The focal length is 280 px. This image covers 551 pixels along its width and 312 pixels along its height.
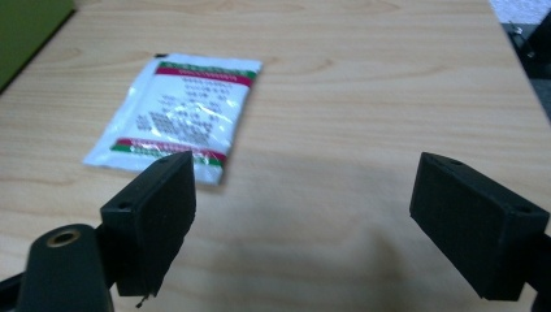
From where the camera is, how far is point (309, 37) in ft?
0.612

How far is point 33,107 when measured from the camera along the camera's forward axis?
0.538ft

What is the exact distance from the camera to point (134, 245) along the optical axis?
0.063m

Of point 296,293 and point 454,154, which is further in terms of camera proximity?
point 454,154

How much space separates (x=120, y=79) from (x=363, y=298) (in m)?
0.176

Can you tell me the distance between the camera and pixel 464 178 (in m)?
0.073

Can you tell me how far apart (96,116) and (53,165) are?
0.034 m

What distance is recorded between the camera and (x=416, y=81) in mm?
161

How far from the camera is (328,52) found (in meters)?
0.178

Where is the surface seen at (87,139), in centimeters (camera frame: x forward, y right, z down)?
(15.0, -10.0, -0.8)

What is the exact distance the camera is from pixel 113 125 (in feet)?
0.495

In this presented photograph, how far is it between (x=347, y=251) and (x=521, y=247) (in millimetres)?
60

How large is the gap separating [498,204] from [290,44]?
0.497 ft

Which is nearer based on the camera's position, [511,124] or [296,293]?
[296,293]

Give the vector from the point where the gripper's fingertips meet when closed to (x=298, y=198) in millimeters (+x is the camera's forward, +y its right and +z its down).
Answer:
(14, 2, 12)

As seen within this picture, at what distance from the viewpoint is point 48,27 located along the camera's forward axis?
0.196 metres

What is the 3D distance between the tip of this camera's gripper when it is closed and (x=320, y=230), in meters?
0.028

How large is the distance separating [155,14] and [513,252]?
0.241 m

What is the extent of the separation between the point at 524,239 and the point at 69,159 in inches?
7.10

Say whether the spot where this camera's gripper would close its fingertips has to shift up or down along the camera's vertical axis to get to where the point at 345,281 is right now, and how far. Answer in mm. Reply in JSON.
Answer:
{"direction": "down", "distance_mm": 41}

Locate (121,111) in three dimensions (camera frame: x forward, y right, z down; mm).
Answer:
(156, -85, -25)

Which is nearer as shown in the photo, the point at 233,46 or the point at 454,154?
the point at 454,154

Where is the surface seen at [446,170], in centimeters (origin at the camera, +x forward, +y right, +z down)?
(7.8, 4.8, 0.4)

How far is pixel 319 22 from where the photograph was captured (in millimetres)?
194

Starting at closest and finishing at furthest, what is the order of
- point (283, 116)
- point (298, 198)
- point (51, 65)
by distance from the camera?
point (298, 198)
point (283, 116)
point (51, 65)

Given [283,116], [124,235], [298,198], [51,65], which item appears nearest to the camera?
[124,235]

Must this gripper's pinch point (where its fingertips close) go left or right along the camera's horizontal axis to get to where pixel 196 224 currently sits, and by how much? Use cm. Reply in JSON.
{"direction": "left", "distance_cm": 4.3}
